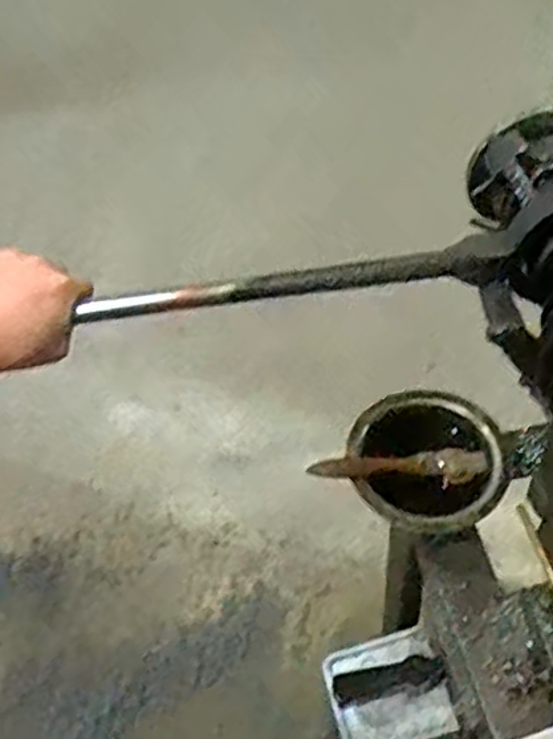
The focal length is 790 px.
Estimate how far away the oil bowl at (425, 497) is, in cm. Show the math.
Opposite edges: (345, 452), (508, 454)
Actual size across the view ≈ 13.6 cm
Size in the image = √((508 - 345)² + (454 - 452)²) = 163 px
Distance from the camera = focal length × actual size / size in the image = 790 × 13.6 / 163 = 65.9 cm
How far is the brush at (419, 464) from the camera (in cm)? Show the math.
Opposite edges: (307, 468), (488, 468)
Actual size across the view ≈ 15.0 cm
Size in the image = 488 - 307 = 181 px
Distance from the camera = focal length × actual size / size in the image = 790 × 15.0 / 181 = 65.5 cm
